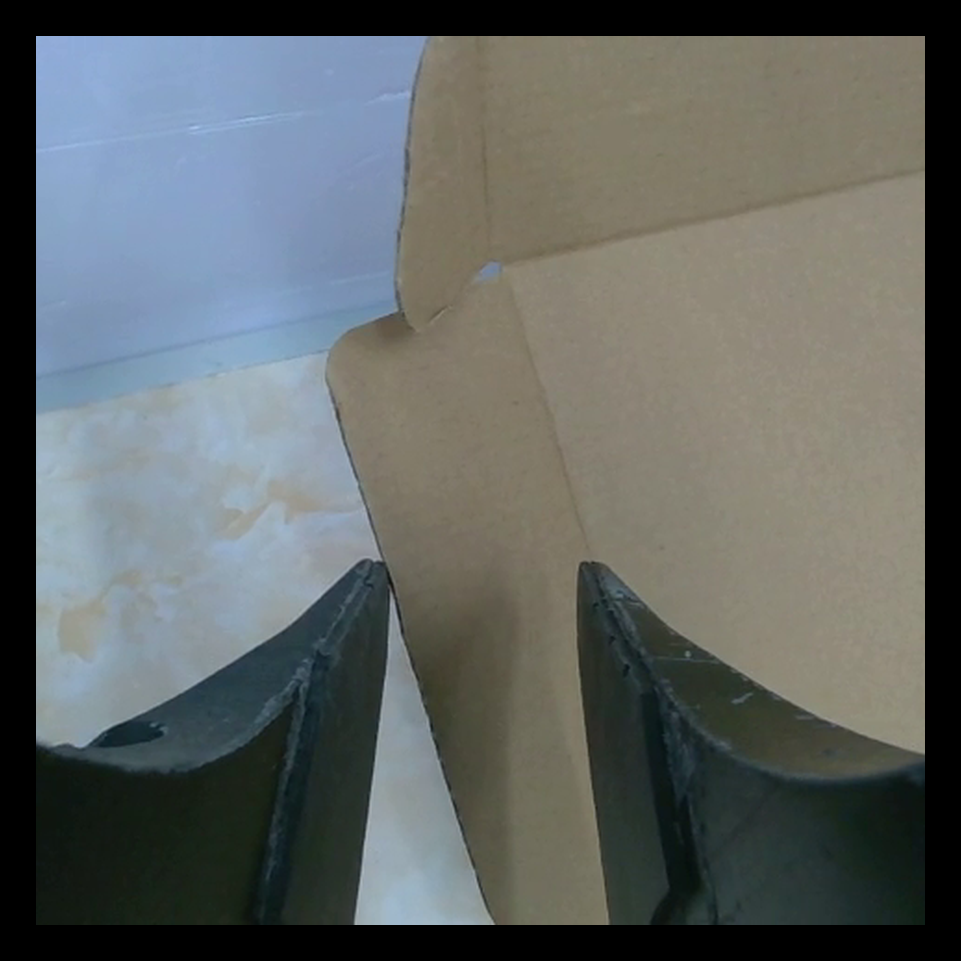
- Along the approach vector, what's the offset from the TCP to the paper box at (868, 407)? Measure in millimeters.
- about 70 mm
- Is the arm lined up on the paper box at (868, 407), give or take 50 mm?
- no
